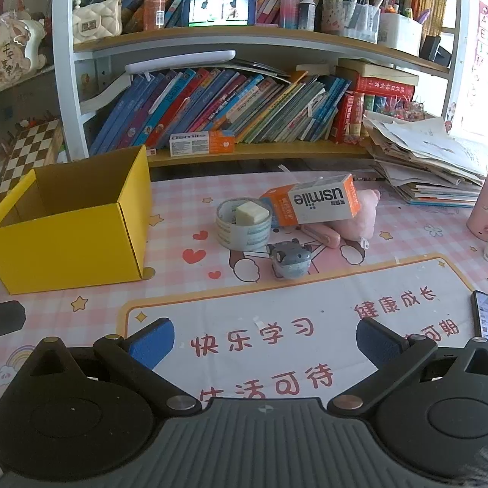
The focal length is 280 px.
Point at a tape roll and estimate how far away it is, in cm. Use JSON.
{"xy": [244, 238], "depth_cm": 39.4}
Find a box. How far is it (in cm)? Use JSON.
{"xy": [71, 225], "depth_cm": 27.2}
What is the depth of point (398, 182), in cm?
53.2
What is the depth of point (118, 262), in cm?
32.4
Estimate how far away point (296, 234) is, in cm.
44.9
